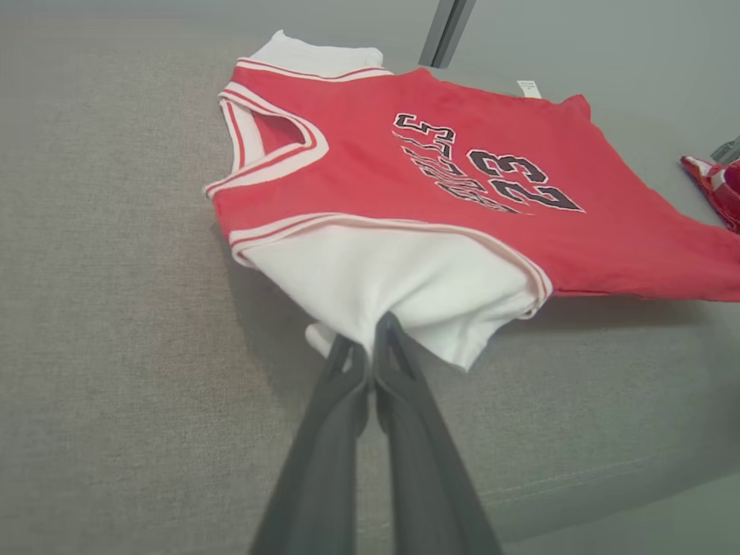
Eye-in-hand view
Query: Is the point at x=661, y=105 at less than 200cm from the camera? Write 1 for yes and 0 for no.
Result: 1
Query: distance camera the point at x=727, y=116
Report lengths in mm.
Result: 988mm.
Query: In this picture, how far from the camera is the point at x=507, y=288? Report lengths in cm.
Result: 16.1cm.
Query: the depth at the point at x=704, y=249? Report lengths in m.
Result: 0.305m.
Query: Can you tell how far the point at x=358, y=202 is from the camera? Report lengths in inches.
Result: 9.2in.
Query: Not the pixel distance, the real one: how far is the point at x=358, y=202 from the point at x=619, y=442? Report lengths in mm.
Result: 242mm.
